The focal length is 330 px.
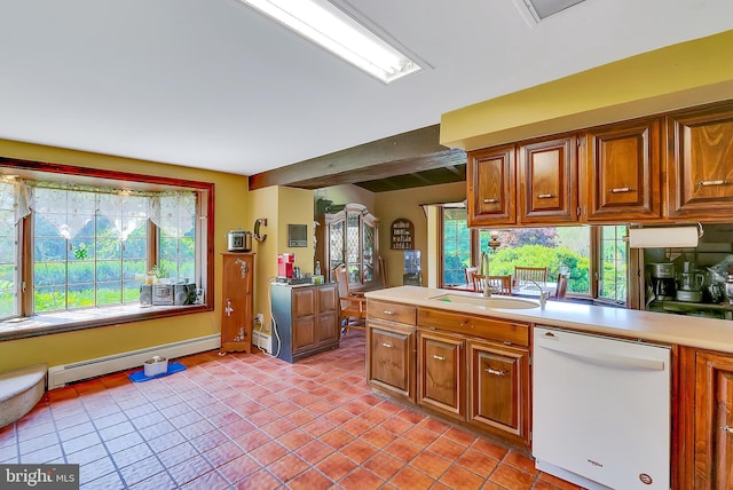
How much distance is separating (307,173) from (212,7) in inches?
94.8

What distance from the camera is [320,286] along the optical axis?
405 cm

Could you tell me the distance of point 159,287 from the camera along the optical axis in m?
3.95

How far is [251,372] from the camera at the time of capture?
3.48m

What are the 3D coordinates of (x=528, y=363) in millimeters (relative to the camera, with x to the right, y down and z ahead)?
(1005, 735, 2043)

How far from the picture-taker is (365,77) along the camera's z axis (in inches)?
71.7

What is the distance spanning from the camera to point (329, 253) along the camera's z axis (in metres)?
5.25

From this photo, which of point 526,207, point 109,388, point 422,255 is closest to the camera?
point 526,207

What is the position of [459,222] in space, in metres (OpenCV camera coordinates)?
(1.61, -0.38, 5.66)

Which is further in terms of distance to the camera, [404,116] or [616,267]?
[616,267]

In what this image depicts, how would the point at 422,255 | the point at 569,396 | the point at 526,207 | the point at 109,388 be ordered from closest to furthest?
the point at 569,396 < the point at 526,207 < the point at 109,388 < the point at 422,255

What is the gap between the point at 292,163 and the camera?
3.80m

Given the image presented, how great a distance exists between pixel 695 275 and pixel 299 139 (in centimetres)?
414

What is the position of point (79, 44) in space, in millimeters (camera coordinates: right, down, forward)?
(-1327, -930, 1523)

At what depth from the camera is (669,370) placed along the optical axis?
1599mm

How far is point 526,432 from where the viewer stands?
6.71 ft

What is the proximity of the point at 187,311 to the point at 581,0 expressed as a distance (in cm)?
435

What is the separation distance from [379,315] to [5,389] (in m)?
2.93

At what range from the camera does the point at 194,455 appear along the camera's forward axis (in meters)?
2.12

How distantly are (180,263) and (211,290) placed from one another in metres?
0.55

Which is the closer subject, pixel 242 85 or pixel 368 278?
pixel 242 85

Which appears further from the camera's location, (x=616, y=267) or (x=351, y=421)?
(x=616, y=267)

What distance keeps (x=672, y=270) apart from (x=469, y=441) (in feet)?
9.77
